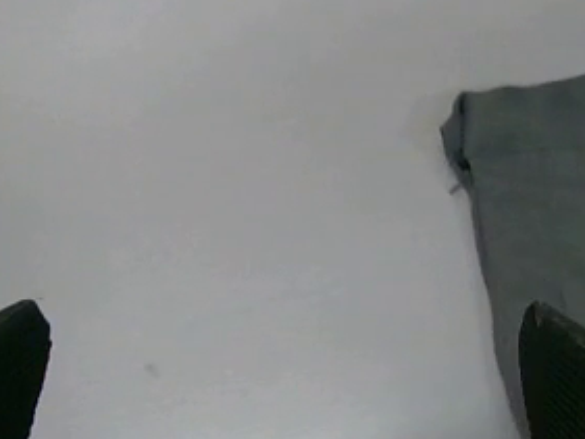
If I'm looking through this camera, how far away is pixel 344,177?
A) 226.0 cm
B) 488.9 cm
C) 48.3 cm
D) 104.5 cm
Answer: C
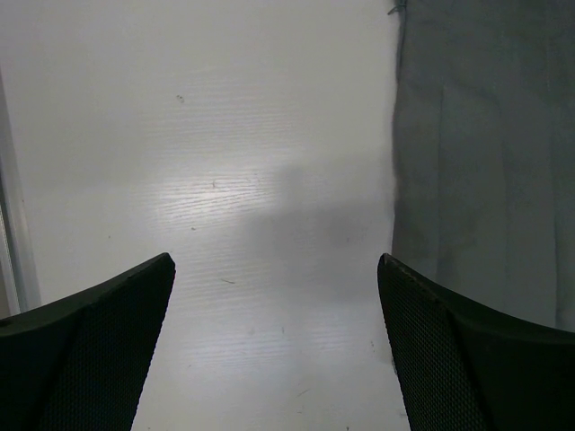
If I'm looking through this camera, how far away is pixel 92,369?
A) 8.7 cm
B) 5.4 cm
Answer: A
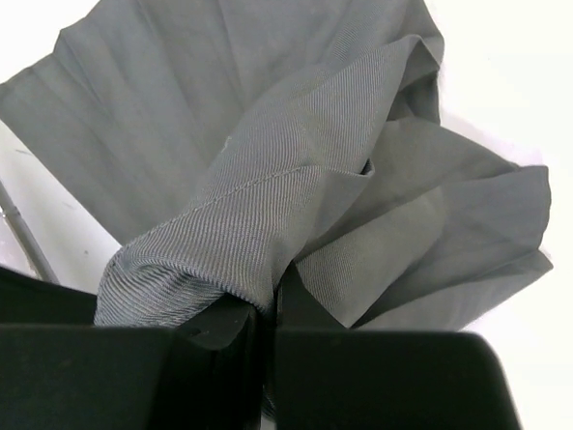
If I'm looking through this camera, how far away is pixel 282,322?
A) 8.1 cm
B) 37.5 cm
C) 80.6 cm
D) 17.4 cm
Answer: A
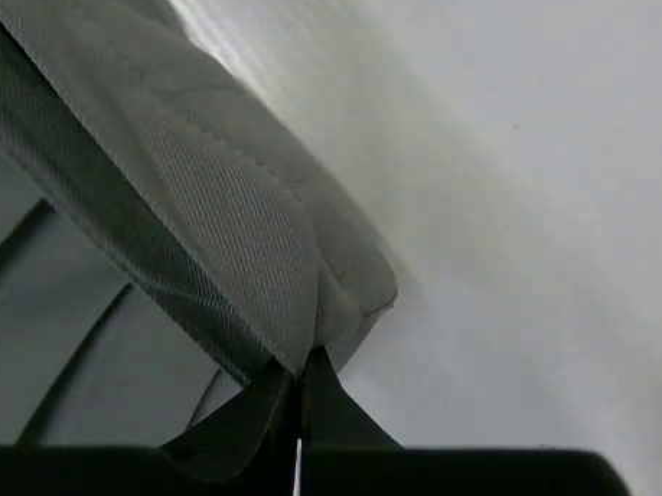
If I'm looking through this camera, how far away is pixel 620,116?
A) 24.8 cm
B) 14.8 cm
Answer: A
